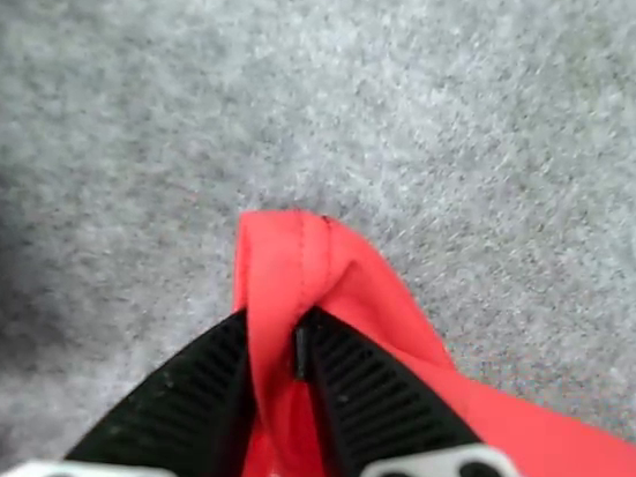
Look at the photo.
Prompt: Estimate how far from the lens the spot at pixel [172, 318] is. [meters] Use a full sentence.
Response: The camera is separated from the spot at pixel [172, 318] by 0.119 meters.

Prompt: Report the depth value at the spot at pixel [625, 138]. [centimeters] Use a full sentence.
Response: The range from the camera to the spot at pixel [625, 138] is 12.6 centimeters.

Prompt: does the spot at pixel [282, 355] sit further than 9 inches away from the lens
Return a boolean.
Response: false

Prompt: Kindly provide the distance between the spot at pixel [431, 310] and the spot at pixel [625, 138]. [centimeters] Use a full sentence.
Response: The actual distance between the spot at pixel [431, 310] and the spot at pixel [625, 138] is close to 6.2 centimeters.

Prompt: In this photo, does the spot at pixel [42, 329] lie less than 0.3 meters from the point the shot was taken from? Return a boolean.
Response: true

